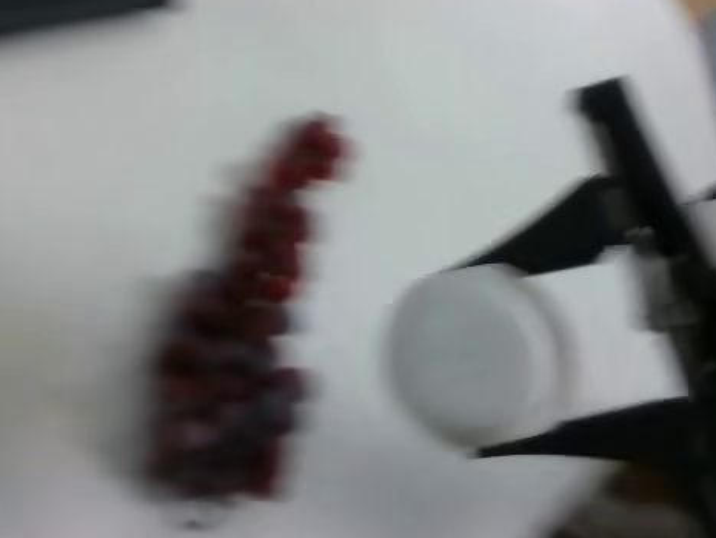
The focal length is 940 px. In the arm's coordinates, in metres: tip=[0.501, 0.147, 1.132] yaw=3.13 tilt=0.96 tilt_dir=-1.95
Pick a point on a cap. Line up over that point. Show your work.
Cap: pixel (475, 353)
Spot straight below the gripper: left of the picture
Gap right in the picture ~ 0.085 m
Gap up in the picture ~ 0.036 m
Picture right, in the arm's axes = (cos(yaw), sin(yaw)) = (cos(3.13), sin(3.13)) = (-1.000, 0.012)
Picture up, in the arm's axes = (-sin(yaw), cos(yaw)) = (-0.012, -1.000)
Move = gap right * picture right + gap up * picture up = 0.085 * (-1.000, 0.012) + 0.036 * (-0.012, -1.000) = (-0.085, -0.035) m
New position = tip + move = (0.501, 0.147) + (-0.085, -0.035) = (0.416, 0.112) m
Distance to move = sqrt((-0.085)**2 + (-0.035)**2) = 0.092 m
Already lined up (within 0.02 m)? 0.092 >= 0.02, so no
